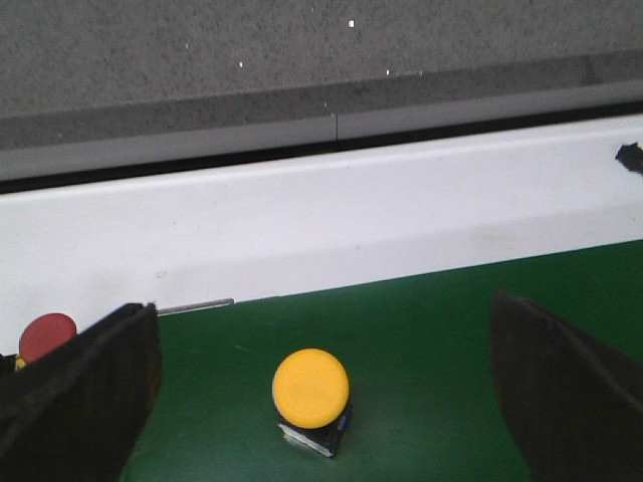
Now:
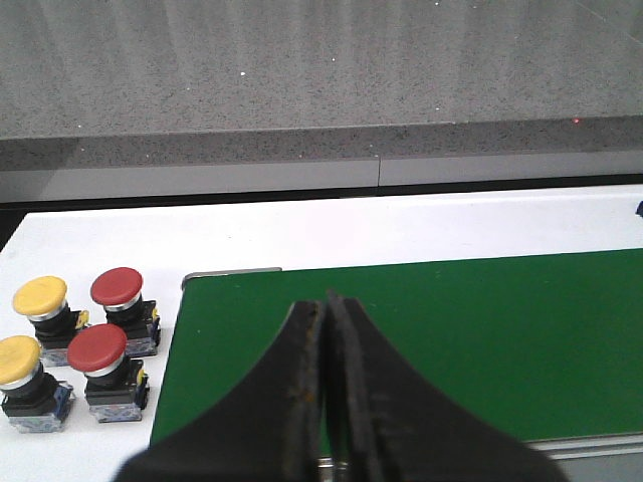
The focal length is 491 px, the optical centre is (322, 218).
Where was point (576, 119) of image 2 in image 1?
[561, 59]
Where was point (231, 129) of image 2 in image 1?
[155, 99]
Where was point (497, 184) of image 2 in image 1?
[469, 127]
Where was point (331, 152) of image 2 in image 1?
[279, 113]
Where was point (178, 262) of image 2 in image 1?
[119, 260]
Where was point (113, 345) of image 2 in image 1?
hidden
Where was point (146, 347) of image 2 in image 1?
hidden
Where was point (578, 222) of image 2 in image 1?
[554, 174]
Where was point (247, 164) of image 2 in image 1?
[182, 132]
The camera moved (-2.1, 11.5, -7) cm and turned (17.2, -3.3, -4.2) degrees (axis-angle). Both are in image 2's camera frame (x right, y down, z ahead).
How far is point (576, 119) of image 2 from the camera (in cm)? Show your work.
In image 1: (561, 59)
Lens distortion: small
Corrected for the turn = (561, 59) rotated by (-17.2, 3.3, 4.2) degrees = (591, 228)
Shift in y = 228 - 119 = 109 px
Pixels from centre = 228 - 218 = 10 px
Depth = (focal length * move down - pixels from centre * move ahead) / shift = (491 * 11.5 - 10 * (-7)) / 109 = (5646.5 - (-70)) / 109 = 5716.5 / 109 = 52.4 cm
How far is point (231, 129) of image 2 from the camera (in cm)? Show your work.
In image 1: (155, 99)
Lens distortion: small
Corrected for the turn = (155, 99) rotated by (-17.2, 3.3, 4.2) degrees = (194, 239)
Shift in y = 239 - 129 = 110 px
Pixels from centre = 239 - 218 = 21 px
Depth = (focal length * move down - pixels from centre * move ahead) / shift = (491 * 11.5 - 21 * (-7)) / 110 = (5646.5 - (-147)) / 110 = 5793.5 / 110 = 52.7 cm
